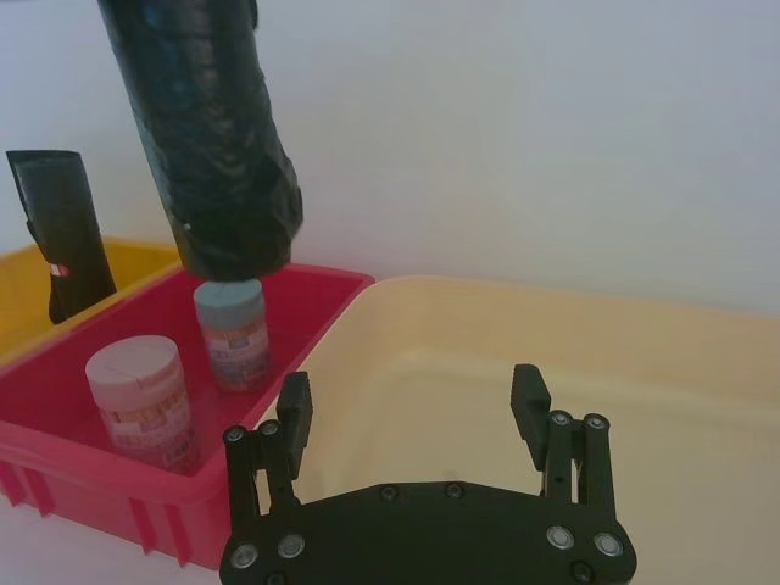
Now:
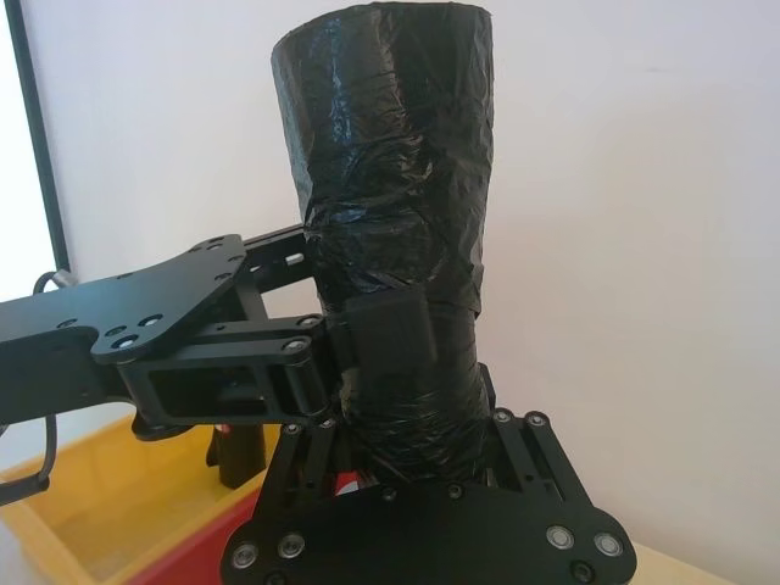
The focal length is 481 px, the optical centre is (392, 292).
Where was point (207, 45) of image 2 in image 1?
out of view
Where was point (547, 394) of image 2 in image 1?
[386, 176]
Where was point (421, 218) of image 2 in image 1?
moved
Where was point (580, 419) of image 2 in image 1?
[416, 193]
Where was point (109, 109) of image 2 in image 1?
out of view
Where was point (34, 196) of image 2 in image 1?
out of view
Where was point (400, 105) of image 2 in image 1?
moved
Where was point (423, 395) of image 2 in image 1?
moved
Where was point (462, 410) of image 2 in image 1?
moved
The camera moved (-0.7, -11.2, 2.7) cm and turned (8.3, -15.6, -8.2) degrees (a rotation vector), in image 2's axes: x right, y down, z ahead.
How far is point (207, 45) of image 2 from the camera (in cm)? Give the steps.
Match in image 1: out of view, so can't triangulate
Depth by eye ≈ 51.0 cm
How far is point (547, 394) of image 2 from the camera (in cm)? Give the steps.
Match in image 1: (386, 176)
Lens distortion: small
Corrected for the turn = (386, 176) rotated by (-8.3, 15.6, 8.2) degrees = (530, 255)
Parallax in y = 255 - 394 = -139 px
Pixels from centre = 255 - 292 = -37 px
Depth = (focal length · move down - pixels from centre · move ahead) / parallax = (481 · (-11.2) - (-37) · 2.7) / (-139) = (-5387.2 - (-99.9)) / (-139) = -5287.3 / (-139) = 38.0 cm
